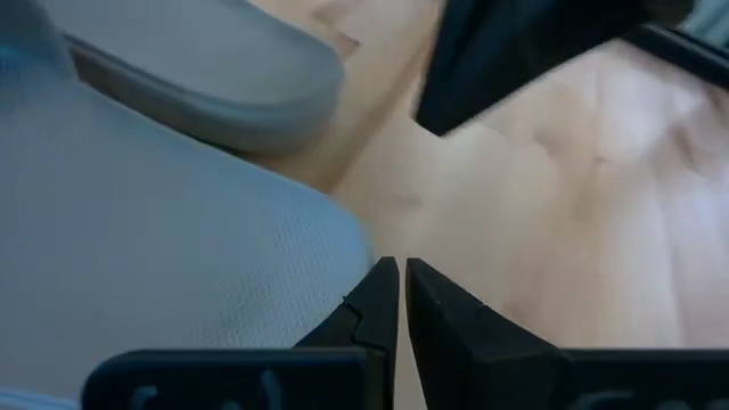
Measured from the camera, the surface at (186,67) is 16 cm away.
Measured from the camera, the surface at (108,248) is 12 cm away.
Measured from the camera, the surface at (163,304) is 11 cm away.
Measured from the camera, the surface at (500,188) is 22 cm away.
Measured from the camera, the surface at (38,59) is 14 cm away.
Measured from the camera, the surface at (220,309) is 11 cm away.
